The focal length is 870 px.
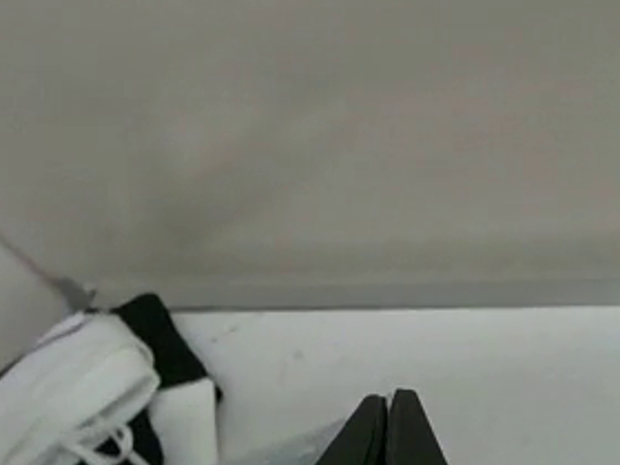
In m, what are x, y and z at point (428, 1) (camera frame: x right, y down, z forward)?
(0.069, -0.133, 0.508)

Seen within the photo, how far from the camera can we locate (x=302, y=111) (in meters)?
0.631

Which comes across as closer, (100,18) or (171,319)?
(100,18)

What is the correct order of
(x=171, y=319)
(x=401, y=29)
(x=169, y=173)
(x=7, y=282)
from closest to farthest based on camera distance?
1. (x=401, y=29)
2. (x=169, y=173)
3. (x=171, y=319)
4. (x=7, y=282)

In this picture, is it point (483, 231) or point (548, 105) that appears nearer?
point (548, 105)

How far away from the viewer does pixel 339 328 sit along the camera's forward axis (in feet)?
2.546

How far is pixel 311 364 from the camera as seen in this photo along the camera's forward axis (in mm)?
767

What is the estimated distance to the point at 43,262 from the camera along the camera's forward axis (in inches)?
39.63

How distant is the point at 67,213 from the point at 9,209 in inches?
2.82

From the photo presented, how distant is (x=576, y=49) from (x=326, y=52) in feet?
0.526

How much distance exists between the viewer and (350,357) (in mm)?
749

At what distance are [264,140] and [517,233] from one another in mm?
207

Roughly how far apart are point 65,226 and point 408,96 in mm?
460

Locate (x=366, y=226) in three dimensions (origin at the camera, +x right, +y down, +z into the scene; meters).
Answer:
(0.049, -0.004, 0.733)

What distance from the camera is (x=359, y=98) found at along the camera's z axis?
0.599 metres

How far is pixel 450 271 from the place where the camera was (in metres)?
0.747

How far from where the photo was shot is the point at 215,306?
873 mm

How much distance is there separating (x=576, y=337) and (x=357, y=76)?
262 mm

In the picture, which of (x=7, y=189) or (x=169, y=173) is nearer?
(x=169, y=173)

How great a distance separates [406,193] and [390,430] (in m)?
0.557

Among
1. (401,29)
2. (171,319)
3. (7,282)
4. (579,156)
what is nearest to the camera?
(401,29)

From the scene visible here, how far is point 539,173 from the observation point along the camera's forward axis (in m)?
0.603

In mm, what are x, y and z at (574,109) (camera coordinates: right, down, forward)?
(167, -78, 541)
